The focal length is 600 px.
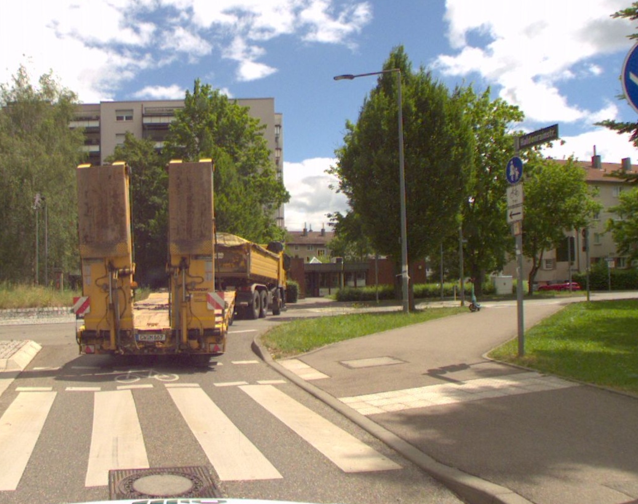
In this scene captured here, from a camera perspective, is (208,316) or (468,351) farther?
(468,351)

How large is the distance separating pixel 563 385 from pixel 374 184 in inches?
637

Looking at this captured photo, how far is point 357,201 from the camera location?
24.2 meters

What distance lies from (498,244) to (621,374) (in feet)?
139

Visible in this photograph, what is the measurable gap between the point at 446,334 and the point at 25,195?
124 ft

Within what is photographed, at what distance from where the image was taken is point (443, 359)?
9.78 meters

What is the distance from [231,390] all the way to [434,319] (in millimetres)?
12331

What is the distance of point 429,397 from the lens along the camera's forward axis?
7346mm

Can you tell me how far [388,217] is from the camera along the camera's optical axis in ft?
76.3

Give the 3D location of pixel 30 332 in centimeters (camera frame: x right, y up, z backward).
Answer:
(-853, -234, -1619)

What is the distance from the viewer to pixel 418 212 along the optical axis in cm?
2330

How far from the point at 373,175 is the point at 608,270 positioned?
52.3m

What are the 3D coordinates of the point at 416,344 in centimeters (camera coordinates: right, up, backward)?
(165, -170, -1175)

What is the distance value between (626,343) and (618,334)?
1737 mm

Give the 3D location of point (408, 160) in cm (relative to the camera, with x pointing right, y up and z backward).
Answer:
(286, 314, -2255)

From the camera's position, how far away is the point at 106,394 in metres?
7.38

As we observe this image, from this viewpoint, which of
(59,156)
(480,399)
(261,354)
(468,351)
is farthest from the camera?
(59,156)

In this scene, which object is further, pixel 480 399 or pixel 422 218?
pixel 422 218

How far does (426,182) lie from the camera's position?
23979mm

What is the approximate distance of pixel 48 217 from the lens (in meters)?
41.8

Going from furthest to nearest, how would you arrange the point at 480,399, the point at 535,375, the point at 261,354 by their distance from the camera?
the point at 261,354 → the point at 535,375 → the point at 480,399

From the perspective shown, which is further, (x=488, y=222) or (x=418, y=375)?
(x=488, y=222)

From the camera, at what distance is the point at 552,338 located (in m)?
12.0
